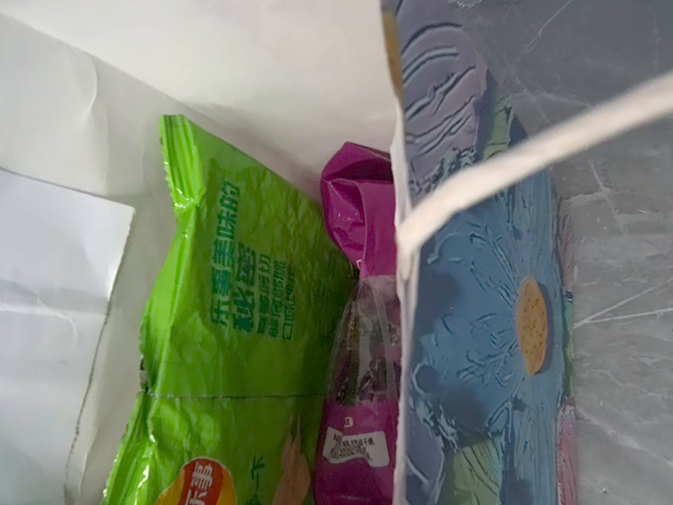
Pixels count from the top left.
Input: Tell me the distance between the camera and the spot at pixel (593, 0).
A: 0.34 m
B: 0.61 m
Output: A
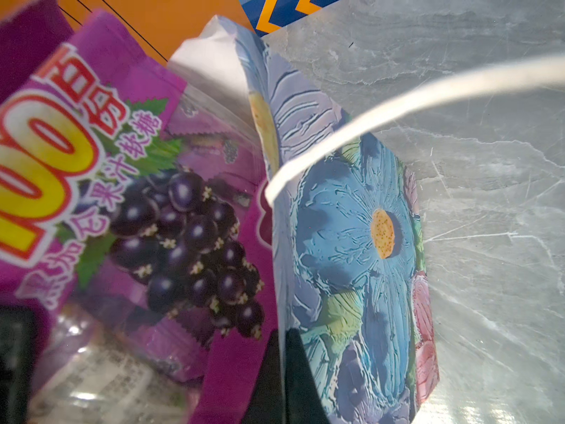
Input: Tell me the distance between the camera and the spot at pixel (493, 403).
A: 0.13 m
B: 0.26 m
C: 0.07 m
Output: B
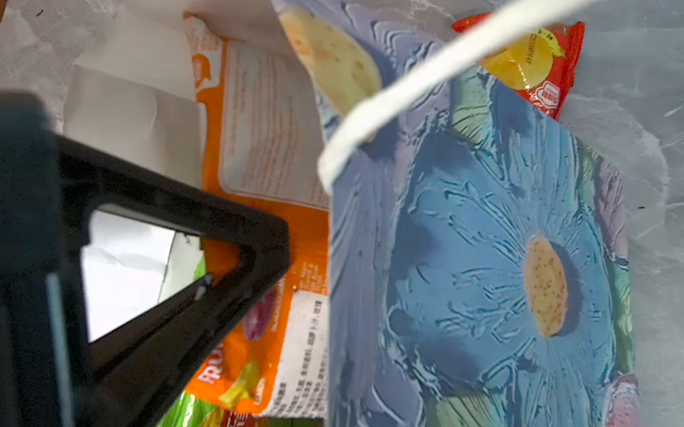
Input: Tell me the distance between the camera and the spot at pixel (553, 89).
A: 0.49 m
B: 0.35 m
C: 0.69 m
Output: B
